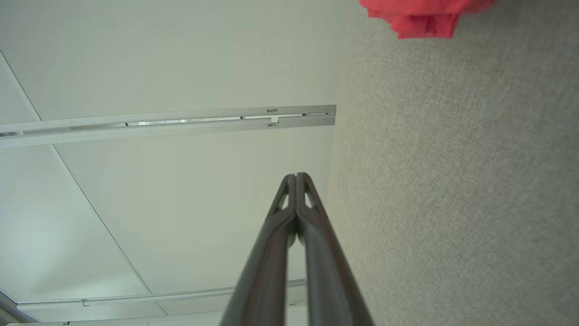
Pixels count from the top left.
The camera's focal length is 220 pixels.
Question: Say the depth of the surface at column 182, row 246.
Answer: 41.4 inches

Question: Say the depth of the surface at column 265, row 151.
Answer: 32.9 inches

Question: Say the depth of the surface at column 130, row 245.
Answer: 40.4 inches

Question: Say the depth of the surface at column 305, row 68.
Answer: 27.8 inches

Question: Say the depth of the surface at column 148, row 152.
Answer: 30.9 inches

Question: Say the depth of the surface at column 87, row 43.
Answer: 23.6 inches

